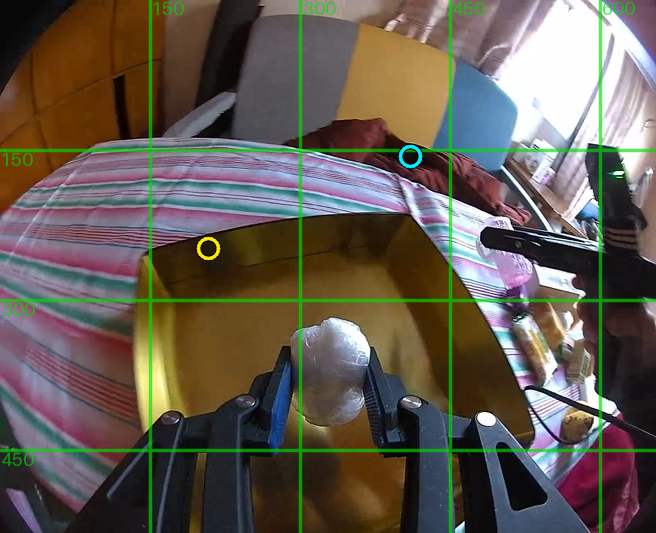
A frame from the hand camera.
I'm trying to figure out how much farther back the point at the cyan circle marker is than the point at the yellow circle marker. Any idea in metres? 0.31m
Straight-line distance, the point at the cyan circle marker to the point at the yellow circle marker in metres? 0.51m
